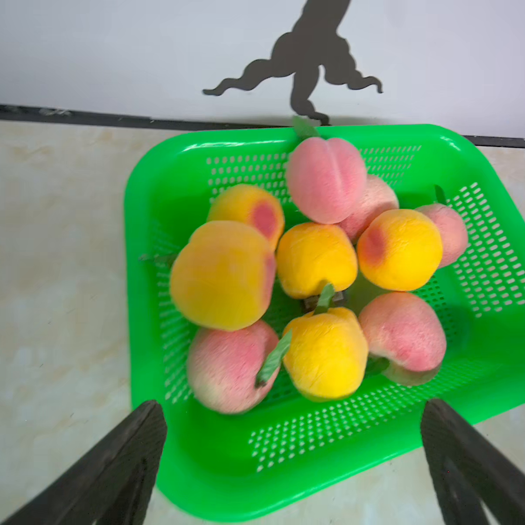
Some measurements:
<question>I want to know how far the yellow-orange peach at (x=222, y=274) is from the camera. Reply in plain English.</question>
<answer>18.4 cm, roughly.</answer>
<question>Does aligning the hand with the yellow-orange peach at (x=222, y=274) involve moving right? Reply YES or NO.</question>
<answer>NO</answer>
